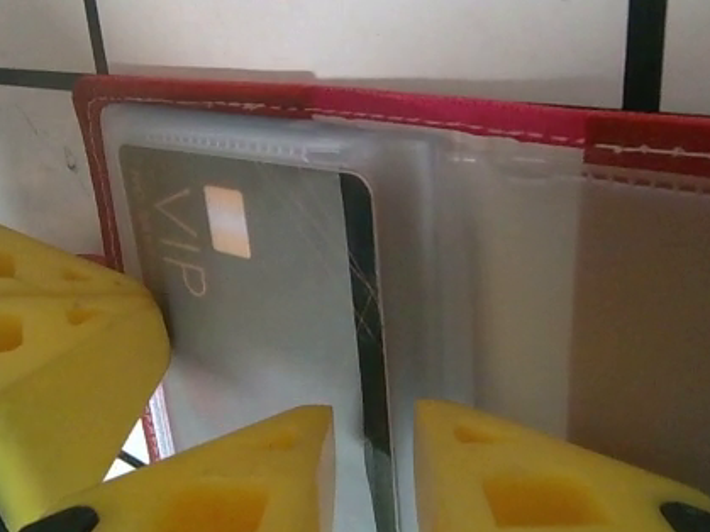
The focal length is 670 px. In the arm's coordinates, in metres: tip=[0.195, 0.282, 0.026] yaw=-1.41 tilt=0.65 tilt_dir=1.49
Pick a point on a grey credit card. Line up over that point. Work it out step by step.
Grey credit card: at (258, 285)
Spot straight below the gripper: (386, 425)
Offset right in the picture ≈ -0.024 m
Offset up in the picture ≈ 0.016 m
Picture right, in the arm's axes = (cos(yaw), sin(yaw)) = (cos(-1.41), sin(-1.41)) = (0.160, -0.987)
Picture up, in the arm's axes = (-sin(yaw), cos(yaw)) = (0.987, 0.160)
Move = offset right * picture right + offset up * picture up = -0.024 * (0.160, -0.987) + 0.016 * (0.987, 0.160) = (0.012, 0.026) m
Target = tip + move = (0.195, 0.282) + (0.012, 0.026) = (0.207, 0.308) m
Distance to move = sqrt(0.012^2 + 0.026^2) = 0.029 m
Lined up already (within 0.02 m)? 0.029 >= 0.02, so no
